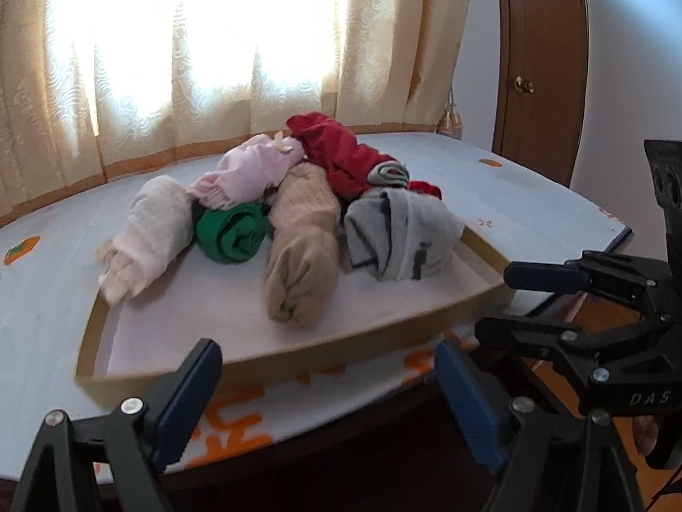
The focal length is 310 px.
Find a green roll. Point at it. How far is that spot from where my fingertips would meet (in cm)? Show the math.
Where the fingertips would meet: at (326, 340), depth ≈ 13.1 cm
Green roll: at (230, 234), depth ≈ 22.5 cm
Forward = object depth − fingertip depth = 22.5 − 13.1 = 9.4 cm
Right of the fingertips ≈ -7.3 cm
Down from the fingertips ≈ -5.5 cm
Total distance = √(forward² + right² + down²) = √(9.4² + (-7.3)² + (-5.5)²) = 13.1 cm
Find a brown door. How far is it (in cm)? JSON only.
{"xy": [536, 45], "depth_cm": 73.9}
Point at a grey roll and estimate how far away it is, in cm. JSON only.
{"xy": [399, 239], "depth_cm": 21.3}
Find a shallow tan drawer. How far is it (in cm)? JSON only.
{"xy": [385, 333], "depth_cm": 16.4}
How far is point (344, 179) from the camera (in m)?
0.254
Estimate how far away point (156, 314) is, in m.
0.203
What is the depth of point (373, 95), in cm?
61.6
